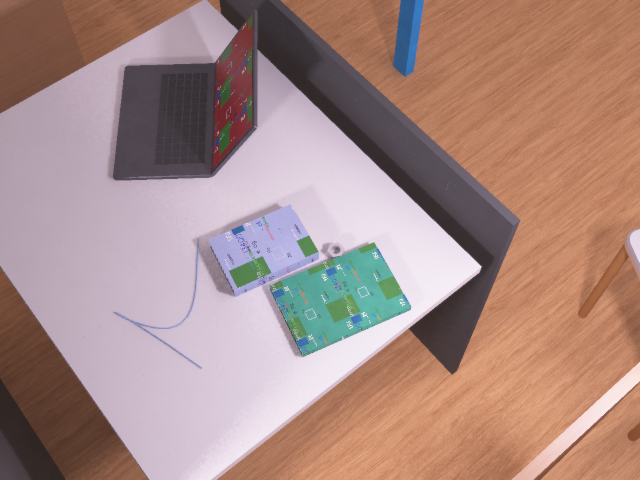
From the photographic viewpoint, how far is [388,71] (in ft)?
9.473

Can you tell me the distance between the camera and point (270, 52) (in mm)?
2050

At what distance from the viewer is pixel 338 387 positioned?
230.6 centimetres

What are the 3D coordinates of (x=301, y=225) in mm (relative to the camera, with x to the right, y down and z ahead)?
(-39, -31, 1698)

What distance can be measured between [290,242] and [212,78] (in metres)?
0.502

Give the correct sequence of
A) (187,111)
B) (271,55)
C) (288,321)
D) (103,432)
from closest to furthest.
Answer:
1. (288,321)
2. (187,111)
3. (271,55)
4. (103,432)

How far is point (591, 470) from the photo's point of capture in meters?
2.189

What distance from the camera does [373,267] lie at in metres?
1.665

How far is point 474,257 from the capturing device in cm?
179.1

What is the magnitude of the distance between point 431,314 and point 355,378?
312 millimetres

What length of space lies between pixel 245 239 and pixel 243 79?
357 mm

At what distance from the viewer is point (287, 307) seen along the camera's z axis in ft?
5.316

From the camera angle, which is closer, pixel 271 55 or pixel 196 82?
pixel 196 82

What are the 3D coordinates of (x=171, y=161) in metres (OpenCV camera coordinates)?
(-0.334, -0.177, 1.804)

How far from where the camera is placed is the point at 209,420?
152.4 centimetres

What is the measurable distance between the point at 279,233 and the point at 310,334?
0.765 feet

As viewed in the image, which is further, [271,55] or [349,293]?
[271,55]

